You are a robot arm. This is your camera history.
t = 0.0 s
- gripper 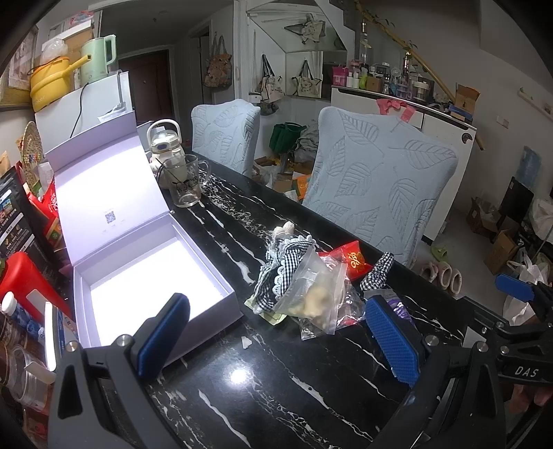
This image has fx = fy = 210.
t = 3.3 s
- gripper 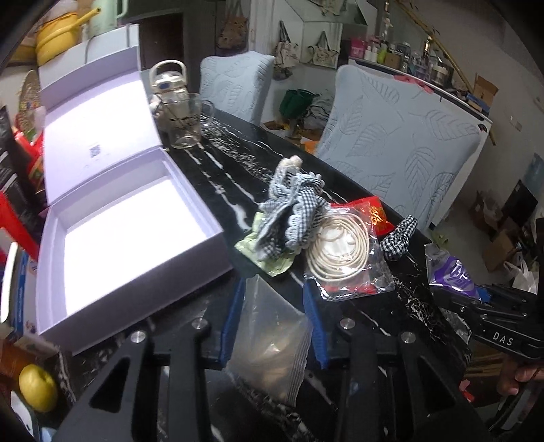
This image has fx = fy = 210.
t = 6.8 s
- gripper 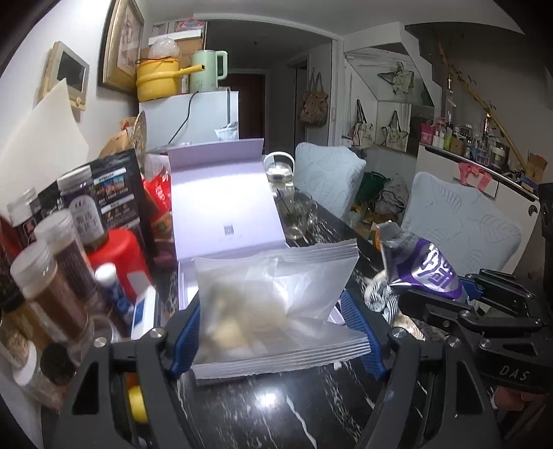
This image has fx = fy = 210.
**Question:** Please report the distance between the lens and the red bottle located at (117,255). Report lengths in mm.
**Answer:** 237 mm

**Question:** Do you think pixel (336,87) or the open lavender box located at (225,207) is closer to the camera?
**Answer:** the open lavender box located at (225,207)

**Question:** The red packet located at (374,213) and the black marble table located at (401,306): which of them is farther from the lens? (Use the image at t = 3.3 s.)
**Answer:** the red packet

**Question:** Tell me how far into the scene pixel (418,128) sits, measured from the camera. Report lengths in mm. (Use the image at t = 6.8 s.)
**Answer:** 2002 mm

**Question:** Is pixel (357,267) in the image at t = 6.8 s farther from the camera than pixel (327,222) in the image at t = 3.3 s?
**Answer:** yep

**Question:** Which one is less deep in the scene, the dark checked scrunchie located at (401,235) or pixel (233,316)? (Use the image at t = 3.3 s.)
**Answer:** pixel (233,316)

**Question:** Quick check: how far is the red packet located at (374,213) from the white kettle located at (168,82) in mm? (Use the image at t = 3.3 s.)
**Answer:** 500 mm

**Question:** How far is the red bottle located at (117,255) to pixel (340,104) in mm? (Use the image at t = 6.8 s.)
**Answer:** 2162 mm

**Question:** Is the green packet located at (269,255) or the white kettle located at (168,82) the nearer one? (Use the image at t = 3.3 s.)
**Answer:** the green packet

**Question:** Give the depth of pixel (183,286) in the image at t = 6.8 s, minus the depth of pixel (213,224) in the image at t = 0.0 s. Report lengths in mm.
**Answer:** -65 mm

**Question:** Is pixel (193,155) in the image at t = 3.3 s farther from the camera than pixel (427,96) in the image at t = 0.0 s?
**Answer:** nope

